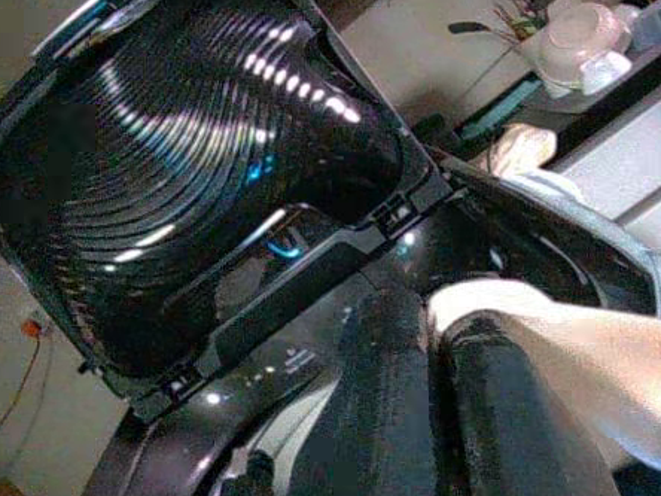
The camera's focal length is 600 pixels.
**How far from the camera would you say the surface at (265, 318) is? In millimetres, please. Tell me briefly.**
Roughly 806 mm from the viewpoint.

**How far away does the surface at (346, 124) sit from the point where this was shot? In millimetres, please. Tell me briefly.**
Looks like 693 mm.

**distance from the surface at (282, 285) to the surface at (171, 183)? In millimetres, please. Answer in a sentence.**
I get 187 mm.

